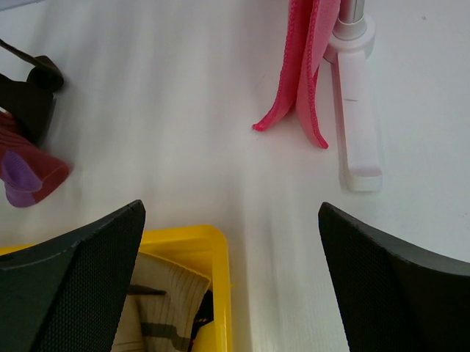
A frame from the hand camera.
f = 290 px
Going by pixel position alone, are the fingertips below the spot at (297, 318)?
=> no
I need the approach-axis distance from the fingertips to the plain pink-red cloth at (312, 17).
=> 0.097 m
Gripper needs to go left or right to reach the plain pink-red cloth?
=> right
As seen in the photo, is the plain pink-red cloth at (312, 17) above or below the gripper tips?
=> above
